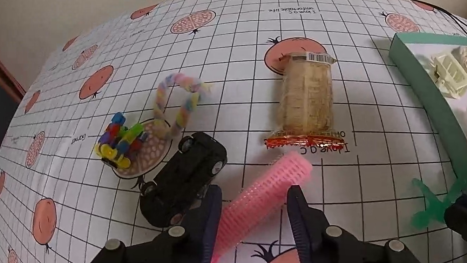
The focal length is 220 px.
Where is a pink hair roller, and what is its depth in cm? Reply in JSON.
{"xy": [263, 196], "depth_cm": 12.2}
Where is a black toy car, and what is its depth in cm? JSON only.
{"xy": [183, 179], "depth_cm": 13.7}
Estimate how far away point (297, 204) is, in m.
0.096
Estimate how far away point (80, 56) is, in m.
0.330
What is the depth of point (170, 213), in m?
0.127
